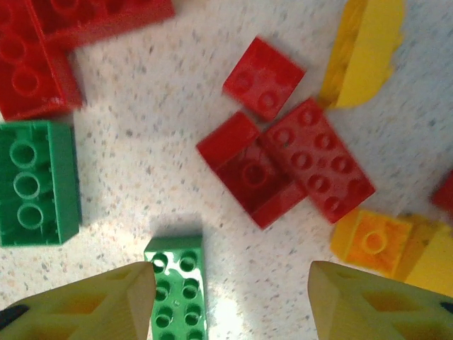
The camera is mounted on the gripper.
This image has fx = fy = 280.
Q: To move the small green plastic brick at pixel x=178, y=318 onto the spot of the long green plastic brick at pixel x=39, y=210 by the shortest path, which way does it go in the image, left or right?
A: Left.
Q: Drawing a vertical line through the small green plastic brick at pixel x=178, y=318, how many of the long green plastic brick at pixel x=39, y=210 and the small green plastic brick at pixel x=178, y=318 lie strictly to its left in the picture: one or none?
A: One.
